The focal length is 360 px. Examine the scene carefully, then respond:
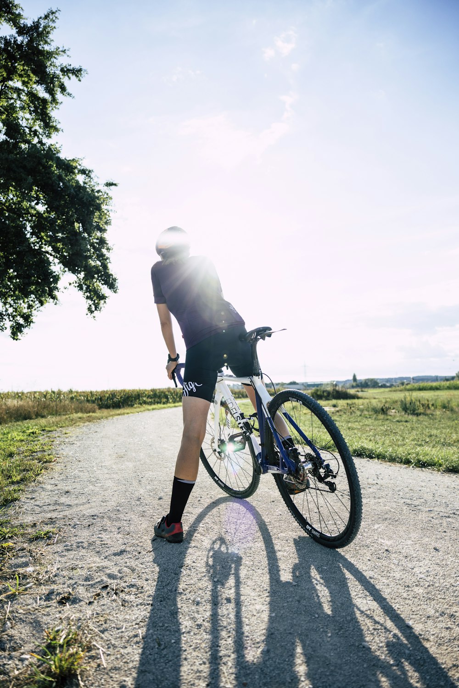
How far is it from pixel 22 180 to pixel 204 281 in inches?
569

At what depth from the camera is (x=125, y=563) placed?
238 cm

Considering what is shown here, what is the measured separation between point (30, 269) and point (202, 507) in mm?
13975

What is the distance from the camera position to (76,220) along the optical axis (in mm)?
15742

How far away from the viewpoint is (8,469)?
473cm

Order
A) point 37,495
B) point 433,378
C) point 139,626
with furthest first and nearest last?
point 433,378, point 37,495, point 139,626

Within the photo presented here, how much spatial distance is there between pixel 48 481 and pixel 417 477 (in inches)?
181

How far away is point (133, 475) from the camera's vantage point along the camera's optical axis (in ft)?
15.3

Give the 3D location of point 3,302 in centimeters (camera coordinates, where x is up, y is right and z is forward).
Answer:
(192, -1036, 1659)

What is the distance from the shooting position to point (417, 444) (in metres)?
7.29

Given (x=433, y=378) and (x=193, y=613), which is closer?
(x=193, y=613)

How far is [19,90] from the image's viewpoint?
55.6 feet

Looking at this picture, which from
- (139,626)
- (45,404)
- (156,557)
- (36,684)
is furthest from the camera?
(45,404)

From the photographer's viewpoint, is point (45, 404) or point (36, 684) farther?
point (45, 404)

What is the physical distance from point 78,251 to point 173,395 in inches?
672

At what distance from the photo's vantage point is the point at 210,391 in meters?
2.92

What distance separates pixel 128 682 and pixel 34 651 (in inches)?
18.7

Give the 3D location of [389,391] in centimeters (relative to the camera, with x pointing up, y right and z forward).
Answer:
(-404, 1363, 3078)

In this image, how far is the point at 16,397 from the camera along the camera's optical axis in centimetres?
1543

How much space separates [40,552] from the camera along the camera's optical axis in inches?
99.0

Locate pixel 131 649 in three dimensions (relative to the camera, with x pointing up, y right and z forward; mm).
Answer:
(-1377, -440, 1633)

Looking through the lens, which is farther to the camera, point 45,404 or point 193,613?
point 45,404

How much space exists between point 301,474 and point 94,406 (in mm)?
16449
